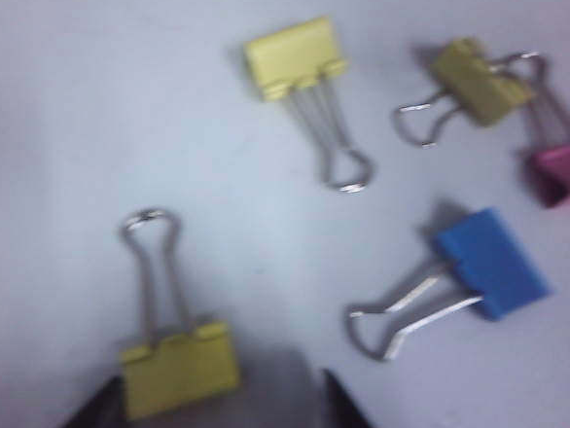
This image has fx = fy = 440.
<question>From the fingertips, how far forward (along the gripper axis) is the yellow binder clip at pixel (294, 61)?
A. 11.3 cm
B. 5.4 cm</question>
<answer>B</answer>
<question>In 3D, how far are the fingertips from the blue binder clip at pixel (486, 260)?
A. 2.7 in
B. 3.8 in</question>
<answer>A</answer>
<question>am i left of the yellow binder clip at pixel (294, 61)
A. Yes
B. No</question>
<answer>A</answer>
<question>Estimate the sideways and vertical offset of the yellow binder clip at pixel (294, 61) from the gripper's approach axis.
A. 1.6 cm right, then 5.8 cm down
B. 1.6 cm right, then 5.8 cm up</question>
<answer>B</answer>
